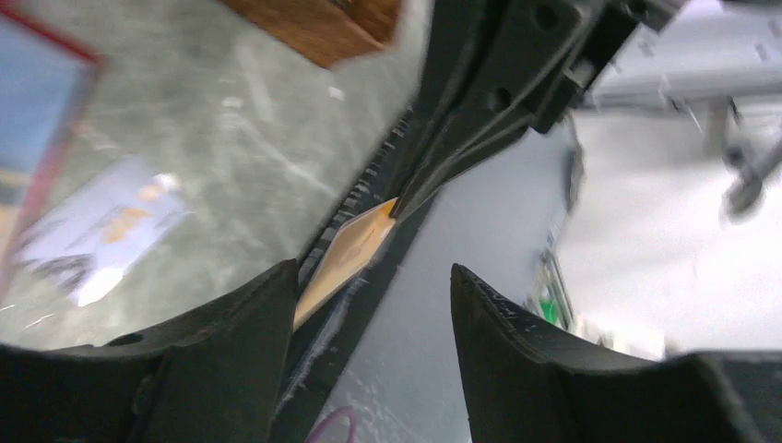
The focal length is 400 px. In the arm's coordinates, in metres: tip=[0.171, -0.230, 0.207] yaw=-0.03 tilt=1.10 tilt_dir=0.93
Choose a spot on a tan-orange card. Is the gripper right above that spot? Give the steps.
Tan-orange card: at (357, 242)
Where the gripper would land: (171, 233)
Error right in the image ~ 0.015 m
Error up in the image ~ 0.007 m (measured parallel to the ground, though from here the point appears below the landing spot)
Image right, in the arm's axes = (cos(yaw), sin(yaw)) = (cos(-0.03), sin(-0.03)) = (1.000, -0.030)
Image up, in the arm's axes = (-sin(yaw), cos(yaw)) = (0.030, 1.000)
Move = error right * image right + error up * image up = 0.015 * (1.000, -0.030) + 0.007 * (0.030, 1.000) = (0.015, 0.007) m
New position = tip + move = (0.171, -0.230) + (0.015, 0.007) = (0.186, -0.223) m
Length of the move = sqrt(0.015**2 + 0.007**2) = 0.017 m
Lined up (within 0.02 m)? 0.017 < 0.02, so yes
